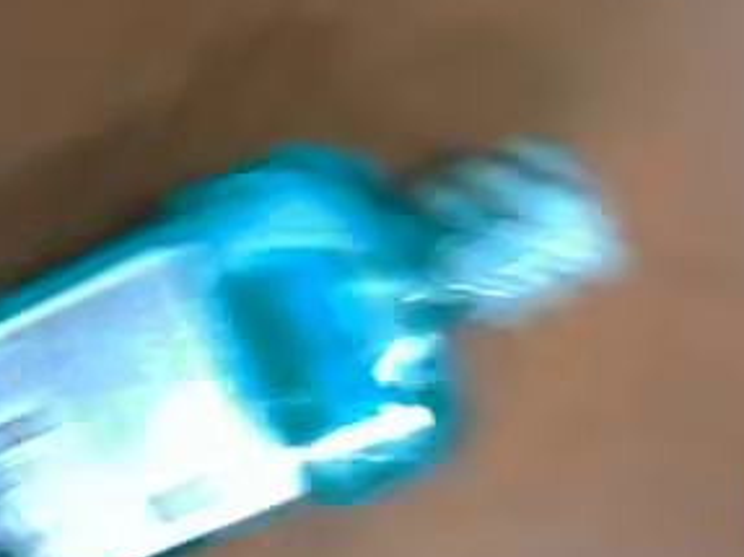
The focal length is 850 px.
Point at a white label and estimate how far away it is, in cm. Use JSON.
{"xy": [120, 446], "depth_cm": 17.2}
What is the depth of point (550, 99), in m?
0.20
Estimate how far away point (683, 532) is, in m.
0.20
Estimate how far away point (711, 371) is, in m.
0.19
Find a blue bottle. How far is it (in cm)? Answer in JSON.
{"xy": [206, 379], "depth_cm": 17.0}
